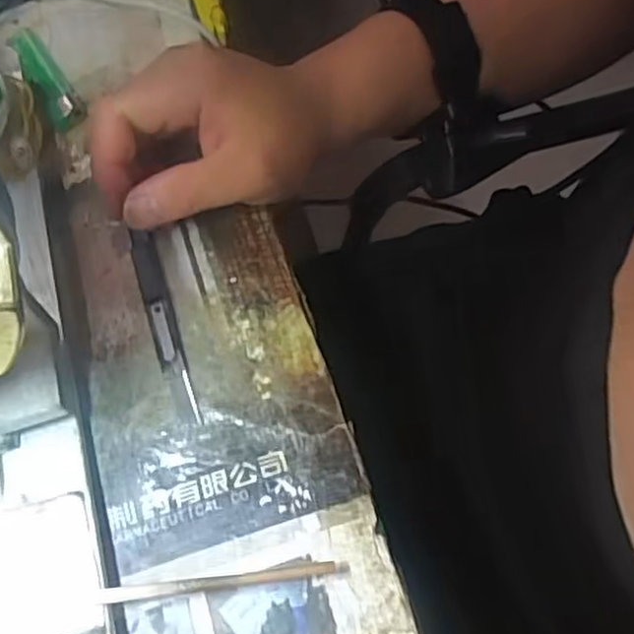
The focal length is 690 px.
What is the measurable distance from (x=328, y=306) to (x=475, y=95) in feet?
0.844

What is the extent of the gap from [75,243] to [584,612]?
0.404 meters

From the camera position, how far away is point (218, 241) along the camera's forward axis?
343 mm

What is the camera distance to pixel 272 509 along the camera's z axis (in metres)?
0.287

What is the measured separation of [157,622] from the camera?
27.2 cm

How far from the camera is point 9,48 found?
1.248 ft

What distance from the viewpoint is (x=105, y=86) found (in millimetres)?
379

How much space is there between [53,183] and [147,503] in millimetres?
178

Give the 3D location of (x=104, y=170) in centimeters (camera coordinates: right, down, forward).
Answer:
(-9.1, -6.3, 29.0)

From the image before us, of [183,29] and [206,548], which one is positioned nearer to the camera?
[206,548]

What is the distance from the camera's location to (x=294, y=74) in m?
0.327

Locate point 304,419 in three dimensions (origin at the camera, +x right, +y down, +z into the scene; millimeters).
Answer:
(-6, 44, 302)

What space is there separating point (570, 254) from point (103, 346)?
1.236ft

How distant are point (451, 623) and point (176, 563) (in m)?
0.290

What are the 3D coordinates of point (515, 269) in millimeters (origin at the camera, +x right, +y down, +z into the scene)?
(159, -39, 560)

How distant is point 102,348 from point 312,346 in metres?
0.098

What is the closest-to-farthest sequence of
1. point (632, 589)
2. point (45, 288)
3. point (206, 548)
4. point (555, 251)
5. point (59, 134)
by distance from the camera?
point (206, 548) → point (45, 288) → point (59, 134) → point (632, 589) → point (555, 251)

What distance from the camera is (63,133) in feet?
1.222

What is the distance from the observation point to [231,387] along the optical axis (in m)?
0.309

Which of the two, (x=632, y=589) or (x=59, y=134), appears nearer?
(x=59, y=134)

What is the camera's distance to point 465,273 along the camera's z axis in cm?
57.2

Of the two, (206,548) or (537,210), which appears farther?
(537,210)

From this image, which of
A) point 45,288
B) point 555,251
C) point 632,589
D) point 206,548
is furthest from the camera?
point 555,251
